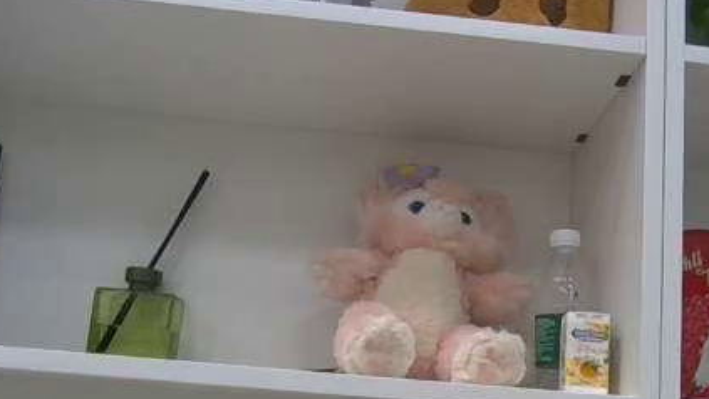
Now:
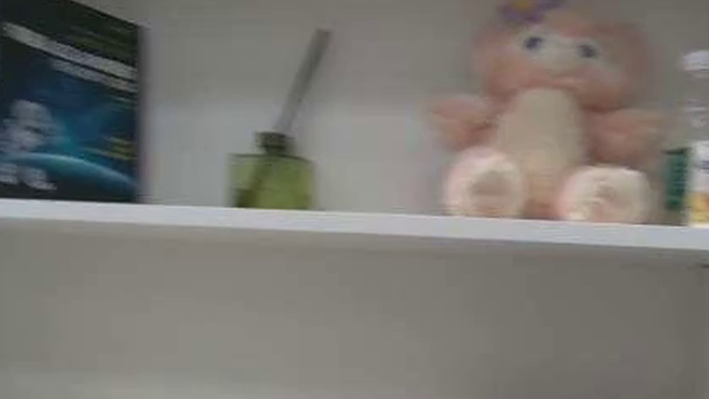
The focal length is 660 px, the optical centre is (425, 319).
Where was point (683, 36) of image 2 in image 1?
[541, 210]
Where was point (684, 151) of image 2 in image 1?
[556, 318]
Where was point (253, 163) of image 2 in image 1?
[120, 298]
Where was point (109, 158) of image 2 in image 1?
out of view
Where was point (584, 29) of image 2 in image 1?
[462, 198]
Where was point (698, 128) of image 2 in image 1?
[564, 296]
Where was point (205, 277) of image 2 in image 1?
out of view
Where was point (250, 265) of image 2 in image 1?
out of view
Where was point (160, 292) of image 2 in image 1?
out of view
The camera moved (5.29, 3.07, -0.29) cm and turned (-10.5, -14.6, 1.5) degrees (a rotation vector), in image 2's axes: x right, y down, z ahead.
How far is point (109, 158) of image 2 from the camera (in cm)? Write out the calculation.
Same point in image 1: out of view, so can't triangulate
Depth ≈ 80.8 cm
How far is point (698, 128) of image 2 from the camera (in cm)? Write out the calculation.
Same point in image 1: (564, 296)
Lens distortion: small
With the camera's turn undone = (564, 296) rotated by (10.5, 14.6, -1.5) degrees = (758, 157)
Shift in x = 758 − 698 = 60 px
Pixels from centre = 758 − 425 = 333 px
Depth = (focal length × move right − pixels from centre × move ahead) / shift = (660 × 5.29 − 333 × (-0.29)) / 60 = (3491.4 − (-96.57)) / 60 = 3587.97 / 60 = 59.8 cm
